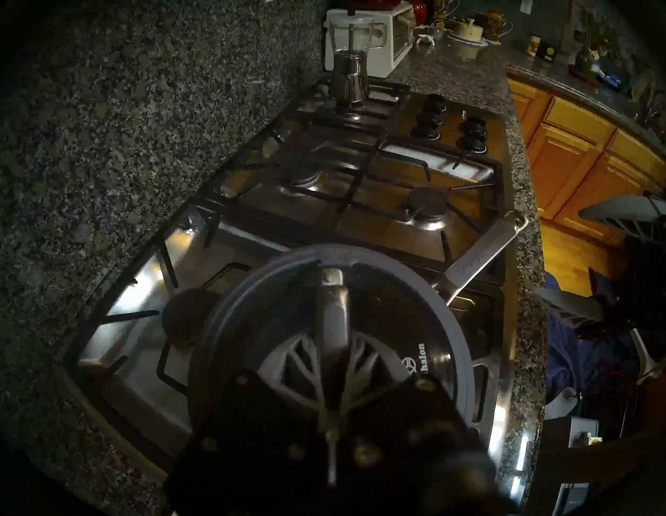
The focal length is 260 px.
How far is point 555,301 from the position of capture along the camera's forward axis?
7.92 inches

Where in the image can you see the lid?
(230, 326)

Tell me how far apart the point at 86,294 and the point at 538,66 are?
194.5 cm

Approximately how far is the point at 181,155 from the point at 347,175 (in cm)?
29.3

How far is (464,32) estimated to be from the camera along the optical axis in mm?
1146

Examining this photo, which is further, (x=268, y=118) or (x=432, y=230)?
(x=268, y=118)

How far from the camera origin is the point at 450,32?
47.57 inches

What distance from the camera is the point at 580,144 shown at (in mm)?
1053

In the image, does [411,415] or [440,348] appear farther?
[440,348]

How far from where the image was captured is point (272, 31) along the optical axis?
1.657 feet

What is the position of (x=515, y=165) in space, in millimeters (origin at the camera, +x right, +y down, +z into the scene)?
(383, -195, 494)

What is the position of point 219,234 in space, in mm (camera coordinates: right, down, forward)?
(-162, -33, 362)

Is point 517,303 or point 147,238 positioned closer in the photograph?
point 517,303

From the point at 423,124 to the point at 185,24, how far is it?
0.482 m

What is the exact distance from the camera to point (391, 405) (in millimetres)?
69

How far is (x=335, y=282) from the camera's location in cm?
13.4

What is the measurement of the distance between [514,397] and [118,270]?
56.2cm

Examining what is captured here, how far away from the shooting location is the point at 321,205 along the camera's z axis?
391mm
